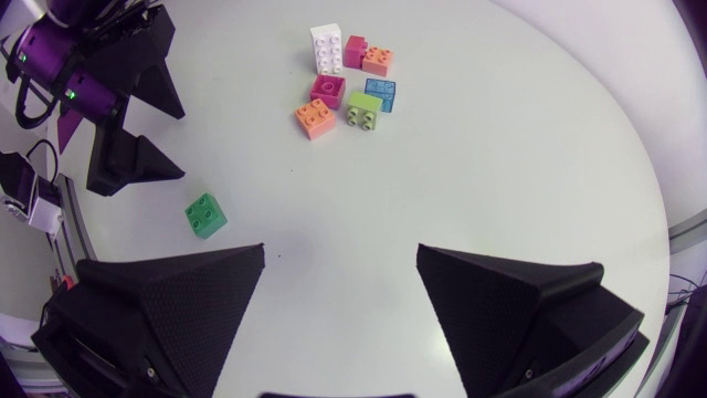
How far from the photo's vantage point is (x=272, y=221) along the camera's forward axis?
22.6cm

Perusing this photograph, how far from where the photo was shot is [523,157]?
0.800ft

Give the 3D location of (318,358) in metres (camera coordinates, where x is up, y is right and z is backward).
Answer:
(-0.149, -0.022, -0.180)

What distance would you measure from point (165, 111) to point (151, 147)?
0.094 meters

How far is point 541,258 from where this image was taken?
20.1cm

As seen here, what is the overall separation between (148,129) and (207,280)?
338 mm

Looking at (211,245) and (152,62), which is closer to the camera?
(152,62)

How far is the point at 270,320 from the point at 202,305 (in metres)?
0.154

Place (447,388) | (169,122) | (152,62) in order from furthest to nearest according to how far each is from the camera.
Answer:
(169,122) > (447,388) > (152,62)

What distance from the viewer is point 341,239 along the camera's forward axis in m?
0.219

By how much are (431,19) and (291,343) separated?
0.492 m

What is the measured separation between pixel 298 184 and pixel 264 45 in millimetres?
237

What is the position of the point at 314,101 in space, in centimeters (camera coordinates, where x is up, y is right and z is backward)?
(8.7, -3.1, -24.8)

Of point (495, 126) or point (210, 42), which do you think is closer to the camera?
point (495, 126)

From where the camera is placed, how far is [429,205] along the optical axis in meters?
0.228

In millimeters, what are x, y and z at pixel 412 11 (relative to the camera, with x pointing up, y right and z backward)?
(306, 120, -353)

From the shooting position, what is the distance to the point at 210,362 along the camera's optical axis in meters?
0.061

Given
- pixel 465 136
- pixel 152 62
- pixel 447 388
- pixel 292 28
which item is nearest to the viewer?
pixel 152 62

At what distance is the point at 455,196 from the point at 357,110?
0.128 metres

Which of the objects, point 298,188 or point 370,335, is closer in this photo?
point 370,335

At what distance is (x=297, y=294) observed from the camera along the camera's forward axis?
20.2 cm

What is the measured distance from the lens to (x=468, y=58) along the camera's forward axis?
30.6 cm

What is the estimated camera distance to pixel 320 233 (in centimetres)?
22.1
